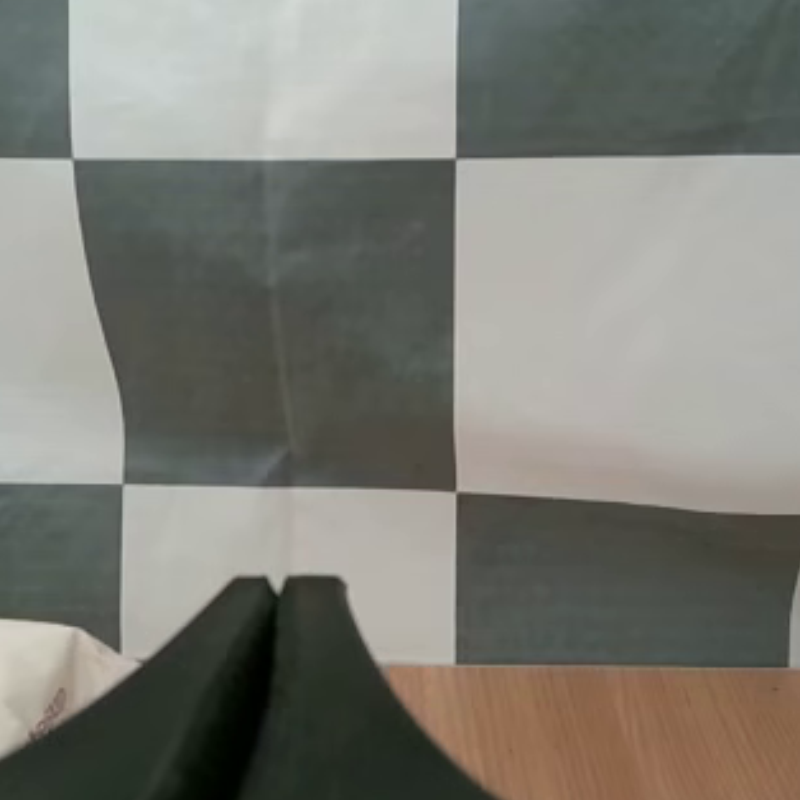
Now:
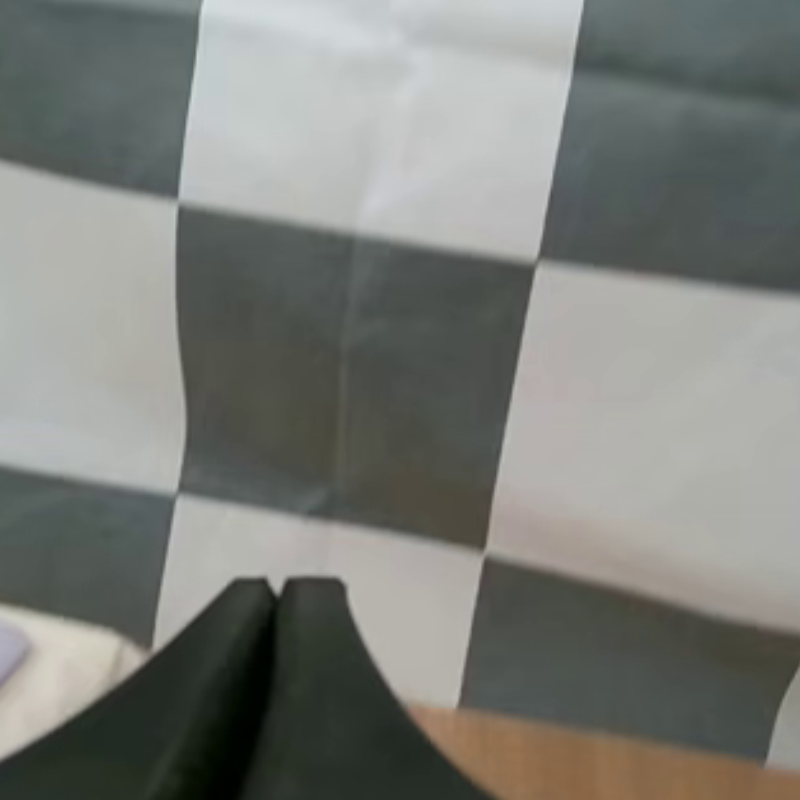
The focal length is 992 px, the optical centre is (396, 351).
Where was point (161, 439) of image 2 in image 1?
[98, 426]
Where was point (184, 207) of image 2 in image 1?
[80, 166]
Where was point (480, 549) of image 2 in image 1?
[451, 486]
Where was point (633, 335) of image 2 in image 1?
[568, 221]
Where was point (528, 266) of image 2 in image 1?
[448, 167]
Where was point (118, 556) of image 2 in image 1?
[70, 560]
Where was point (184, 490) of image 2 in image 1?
[130, 478]
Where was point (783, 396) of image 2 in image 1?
[735, 261]
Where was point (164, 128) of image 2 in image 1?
[46, 84]
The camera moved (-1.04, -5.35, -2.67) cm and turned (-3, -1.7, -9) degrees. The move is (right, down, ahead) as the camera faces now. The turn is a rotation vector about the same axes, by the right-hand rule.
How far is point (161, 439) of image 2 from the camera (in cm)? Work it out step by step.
In image 1: (98, 426)
Lens distortion: small
Without the rotation = (98, 426) rotated by (3, 1.7, 9) degrees = (126, 329)
Disparity in y = 329 - 439 = -110 px
Pixels from centre = 329 - 351 = -22 px
Depth = (focal length · move down - pixels from centre · move ahead) / disparity = (992 · (-5.35) - (-22) · (-2.67)) / (-110) = (-5307.2 - 58.74) / (-110) = -5365.94 / (-110) = 48.8 cm
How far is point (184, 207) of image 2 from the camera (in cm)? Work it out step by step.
In image 1: (80, 166)
Lens distortion: small
Without the rotation = (80, 166) rotated by (3, 1.7, 9) degrees = (145, 68)
Disparity in y = 68 - 207 = -139 px
Pixels from centre = 68 - 351 = -283 px
Depth = (focal length · move down - pixels from centre · move ahead) / disparity = (992 · (-5.35) - (-283) · (-2.67)) / (-139) = (-5307.2 - 755.61) / (-139) = -6062.81 / (-139) = 43.6 cm
